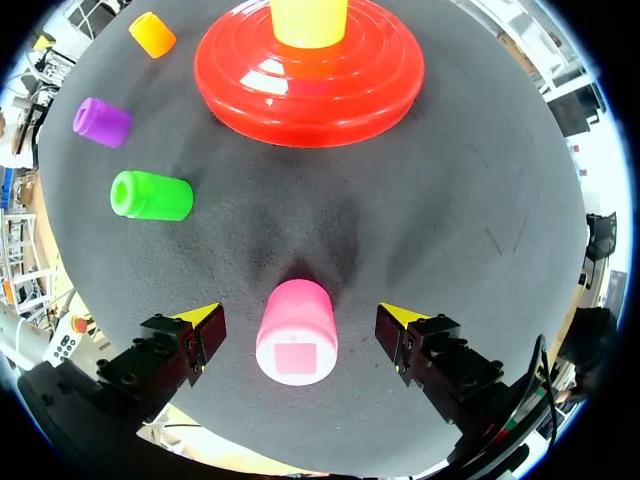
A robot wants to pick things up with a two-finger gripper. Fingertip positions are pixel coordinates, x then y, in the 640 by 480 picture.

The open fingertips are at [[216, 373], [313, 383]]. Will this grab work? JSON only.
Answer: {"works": false, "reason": "misses"}

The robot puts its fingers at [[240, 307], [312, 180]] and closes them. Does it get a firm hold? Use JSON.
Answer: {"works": false, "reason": "slips"}

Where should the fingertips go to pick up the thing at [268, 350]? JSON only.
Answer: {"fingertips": [[246, 314], [352, 327]]}

